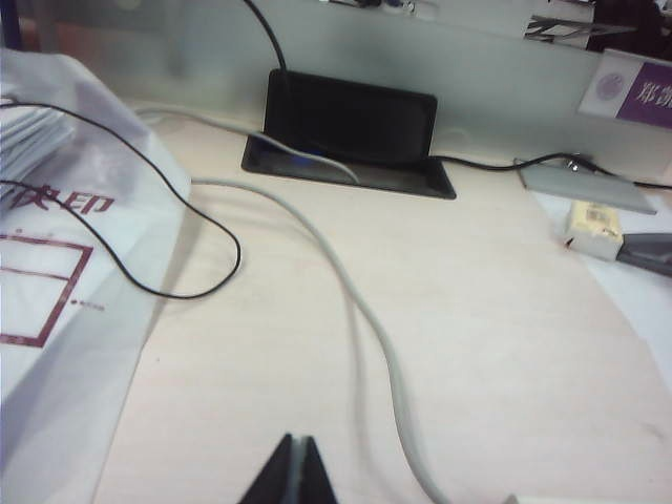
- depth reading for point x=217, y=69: 637 mm
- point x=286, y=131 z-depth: 632 mm
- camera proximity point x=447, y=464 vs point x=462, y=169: point x=447, y=464
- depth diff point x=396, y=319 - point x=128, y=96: -257 mm
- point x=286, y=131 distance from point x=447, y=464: 466 mm
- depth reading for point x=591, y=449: 328 mm
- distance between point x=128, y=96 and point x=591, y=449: 668 mm
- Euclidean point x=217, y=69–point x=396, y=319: 437 mm
